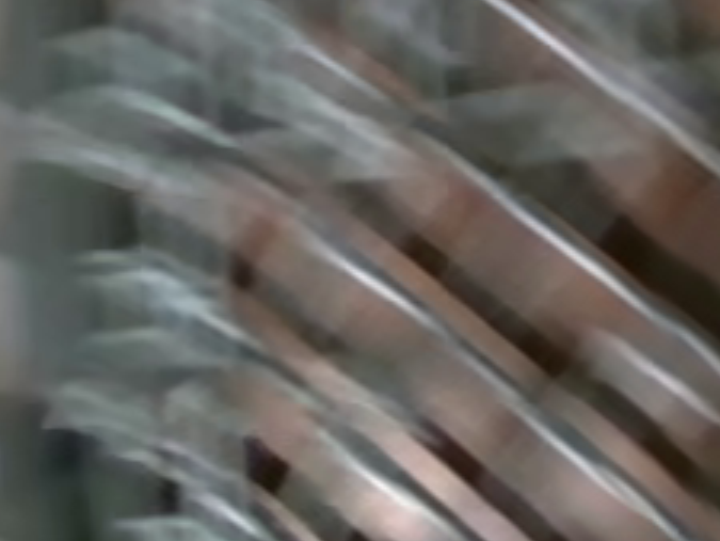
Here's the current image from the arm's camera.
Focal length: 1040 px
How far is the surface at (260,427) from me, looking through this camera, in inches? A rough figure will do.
12 inches.
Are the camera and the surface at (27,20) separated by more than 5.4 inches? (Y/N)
Y.
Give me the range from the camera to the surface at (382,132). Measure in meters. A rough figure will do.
0.27 meters.
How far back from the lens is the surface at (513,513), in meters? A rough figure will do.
0.28 meters.
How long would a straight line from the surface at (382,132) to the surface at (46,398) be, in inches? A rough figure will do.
4 inches.
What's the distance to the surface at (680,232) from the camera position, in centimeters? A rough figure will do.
26 centimeters.
